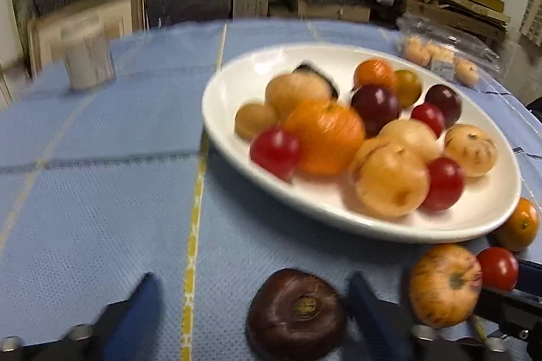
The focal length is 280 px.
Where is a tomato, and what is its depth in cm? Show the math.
Pixel: (276, 149)
Endpoints: (255, 138), (298, 163)
Size in the image = √((298 - 255)² + (163 - 138)²) = 50 px
True size ≈ 2.5 cm
Distance = focal length · true size / size in the image = 280 · 2.5 / 50 = 14.0 cm
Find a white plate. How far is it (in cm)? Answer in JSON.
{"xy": [488, 200], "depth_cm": 14.1}
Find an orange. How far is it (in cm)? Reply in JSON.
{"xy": [329, 131], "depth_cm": 14.2}
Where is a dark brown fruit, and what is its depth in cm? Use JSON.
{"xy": [296, 315], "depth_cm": 10.2}
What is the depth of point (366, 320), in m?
0.091
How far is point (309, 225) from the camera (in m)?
0.155
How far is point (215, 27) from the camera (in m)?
0.436
